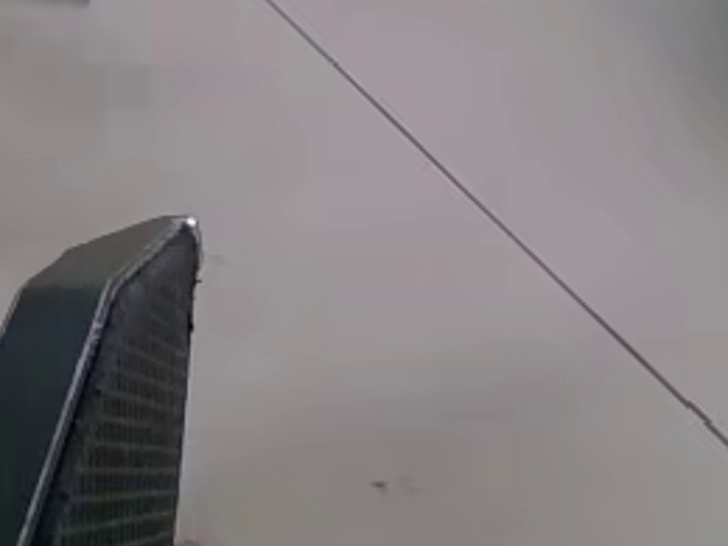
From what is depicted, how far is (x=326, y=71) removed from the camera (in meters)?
0.356

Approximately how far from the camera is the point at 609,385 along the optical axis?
0.940ft

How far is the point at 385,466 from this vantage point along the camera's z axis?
24.8 cm

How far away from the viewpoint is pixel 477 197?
32.9 cm

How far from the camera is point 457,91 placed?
0.366 m

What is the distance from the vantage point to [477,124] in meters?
0.356

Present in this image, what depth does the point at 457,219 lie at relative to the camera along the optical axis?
320 millimetres

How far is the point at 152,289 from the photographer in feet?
0.271

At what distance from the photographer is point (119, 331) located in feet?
0.244
